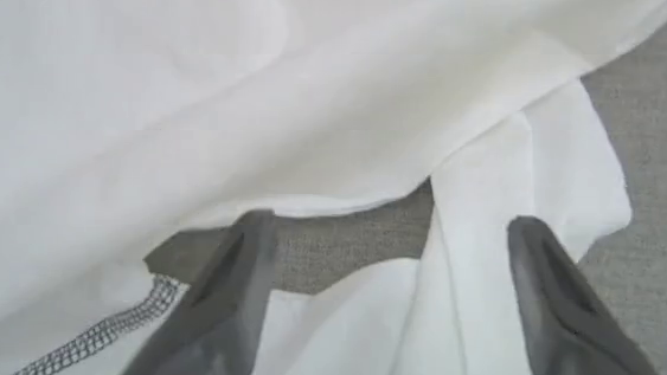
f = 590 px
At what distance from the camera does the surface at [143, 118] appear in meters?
0.170m
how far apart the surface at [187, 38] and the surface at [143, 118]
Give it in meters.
0.026m
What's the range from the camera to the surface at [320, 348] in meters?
0.155m
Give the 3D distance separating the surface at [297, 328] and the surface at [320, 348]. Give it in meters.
0.011m
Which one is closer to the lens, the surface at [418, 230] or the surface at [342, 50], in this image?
the surface at [342, 50]
